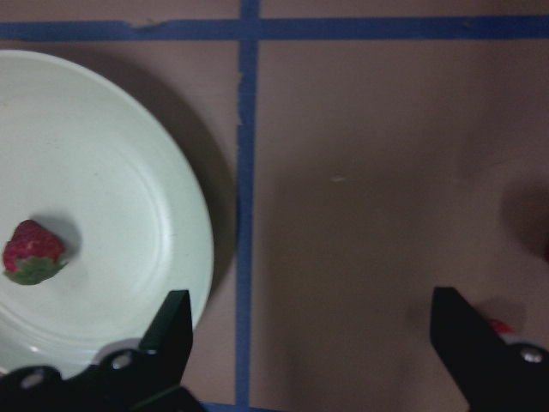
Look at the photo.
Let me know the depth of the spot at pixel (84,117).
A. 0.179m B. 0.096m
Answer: A. 0.179m
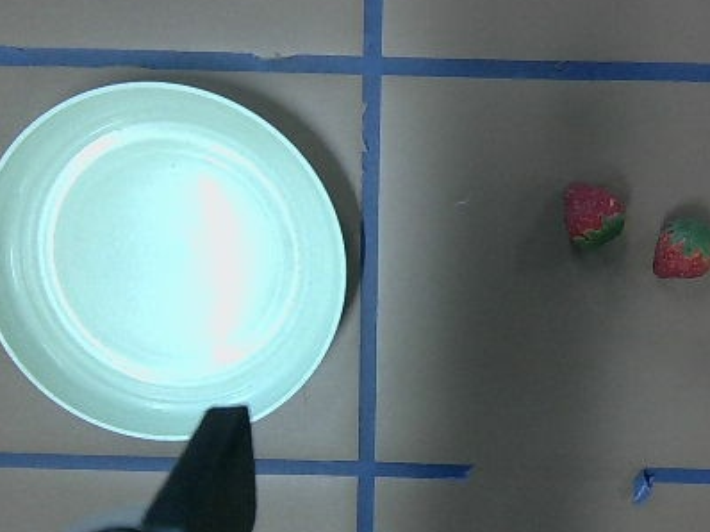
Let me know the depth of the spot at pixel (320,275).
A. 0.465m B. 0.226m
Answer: A. 0.465m
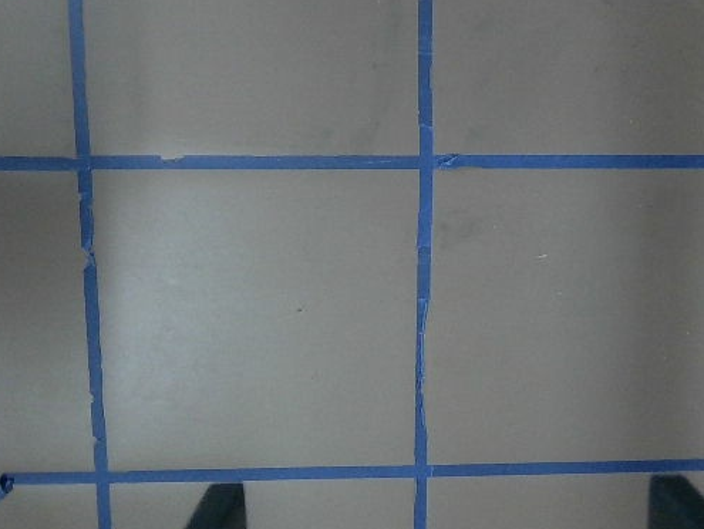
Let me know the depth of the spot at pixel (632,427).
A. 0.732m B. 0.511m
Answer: B. 0.511m
